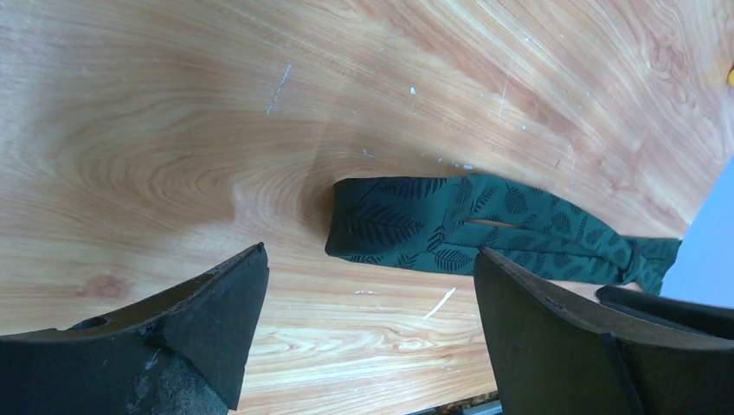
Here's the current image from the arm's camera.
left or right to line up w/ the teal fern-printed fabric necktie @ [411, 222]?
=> right
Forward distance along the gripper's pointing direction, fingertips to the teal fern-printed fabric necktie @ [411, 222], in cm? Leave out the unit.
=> 3.0
